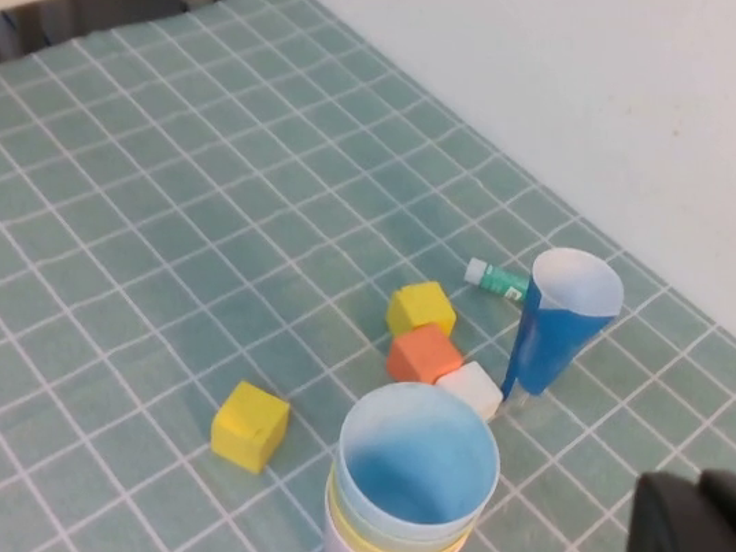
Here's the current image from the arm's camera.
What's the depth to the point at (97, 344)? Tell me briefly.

Measured from the camera, the point at (97, 344) is 0.581 m away.

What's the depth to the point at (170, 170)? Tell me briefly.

Measured from the camera, the point at (170, 170) is 0.713 m away.

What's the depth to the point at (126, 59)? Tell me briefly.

Measured from the camera, the point at (126, 59) is 0.810 m away.

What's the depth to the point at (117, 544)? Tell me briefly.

Measured from the camera, the point at (117, 544) is 0.487 m away.

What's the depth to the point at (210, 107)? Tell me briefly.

Measured from the camera, the point at (210, 107) is 0.782 m away.

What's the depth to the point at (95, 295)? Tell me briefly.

Measured from the camera, the point at (95, 295) is 0.610 m away.

